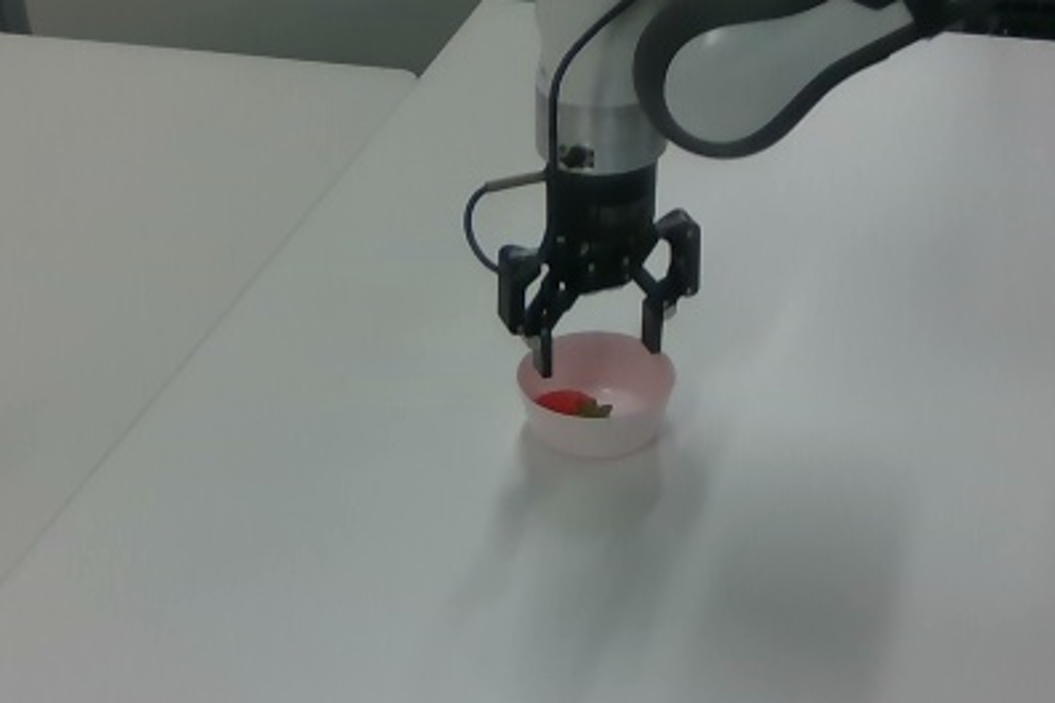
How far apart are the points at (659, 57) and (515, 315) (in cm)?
25.7
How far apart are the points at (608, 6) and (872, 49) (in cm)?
16.9
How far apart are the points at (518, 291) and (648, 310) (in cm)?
11.5
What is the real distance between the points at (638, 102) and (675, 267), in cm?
17.8
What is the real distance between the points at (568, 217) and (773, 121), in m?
0.199
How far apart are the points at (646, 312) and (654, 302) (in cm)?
2.6
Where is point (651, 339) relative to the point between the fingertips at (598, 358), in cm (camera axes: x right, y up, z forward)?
3.8, 1.3, -0.3
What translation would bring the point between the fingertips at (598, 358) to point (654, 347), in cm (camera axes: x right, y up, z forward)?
4.0, 0.8, -0.3
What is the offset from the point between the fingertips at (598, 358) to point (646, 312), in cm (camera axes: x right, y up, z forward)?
3.4, 3.3, -0.5
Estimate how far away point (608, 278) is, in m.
1.131
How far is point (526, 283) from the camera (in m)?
1.112
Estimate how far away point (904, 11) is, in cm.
86.6
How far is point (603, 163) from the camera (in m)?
1.041
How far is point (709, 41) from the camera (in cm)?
88.9
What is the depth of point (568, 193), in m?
1.071
